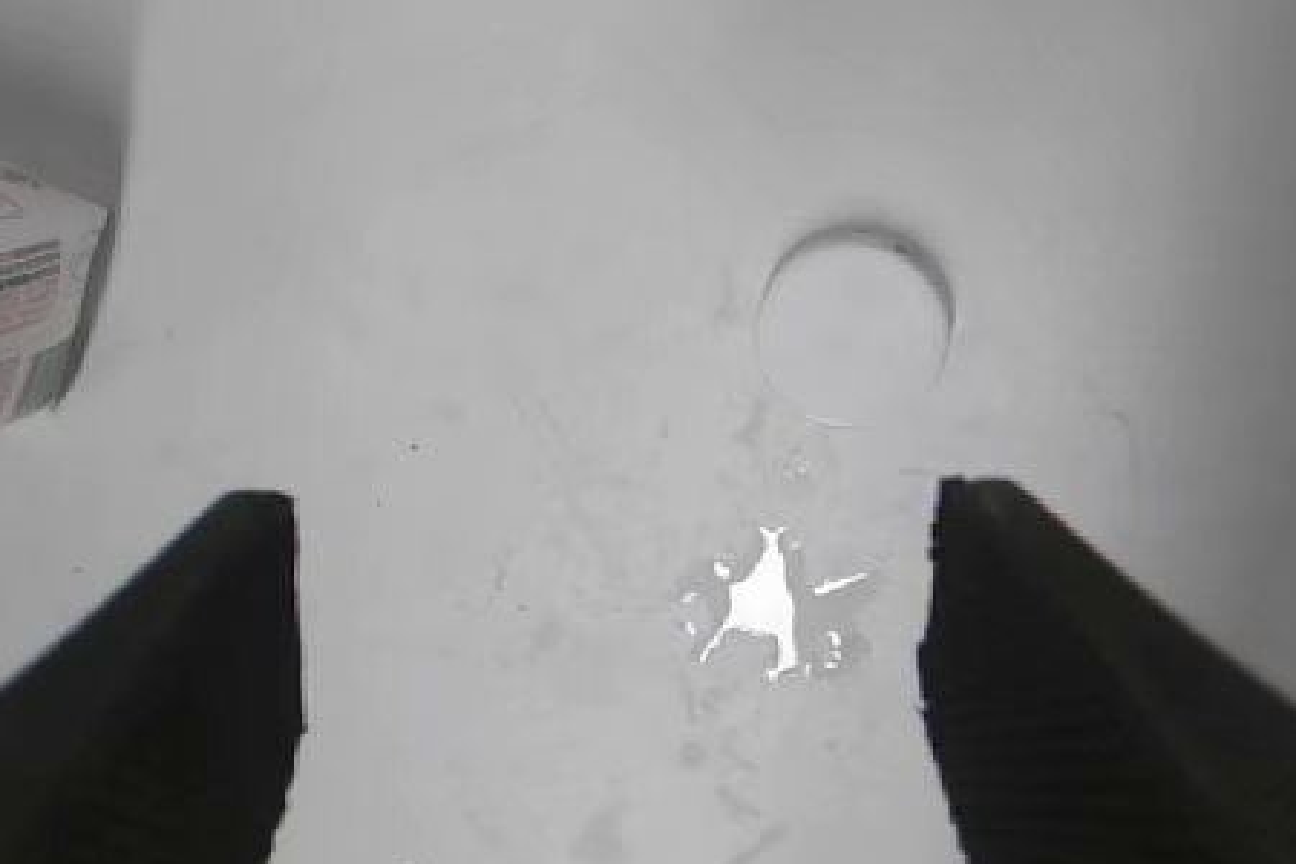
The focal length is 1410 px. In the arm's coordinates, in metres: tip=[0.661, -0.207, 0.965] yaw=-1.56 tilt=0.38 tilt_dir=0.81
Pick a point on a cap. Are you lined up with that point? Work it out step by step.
Cap: pixel (856, 332)
Spot straight below the gripper: (838, 276)
Error right in the picture: about 0.004 m
Error up in the picture: about -0.012 m
Picture right, in the arm's axes = (cos(yaw), sin(yaw)) = (cos(-1.56), sin(-1.56)) = (0.011, -1.000)
Picture up, in the arm's axes = (-sin(yaw), cos(yaw)) = (1.000, 0.011)
Move = error right * picture right + error up * picture up = 0.004 * (0.011, -1.000) + (-0.012) * (1.000, 0.011) = (-0.012, -0.004) m
Goal = tip + move = (0.661, -0.207) + (-0.012, -0.004) = (0.649, -0.211) m
Distance to move = sqrt((-0.012)^2 + (-0.004)^2) = 0.013 m
Lined up (within 0.02 m)? 0.013 < 0.02, so yes
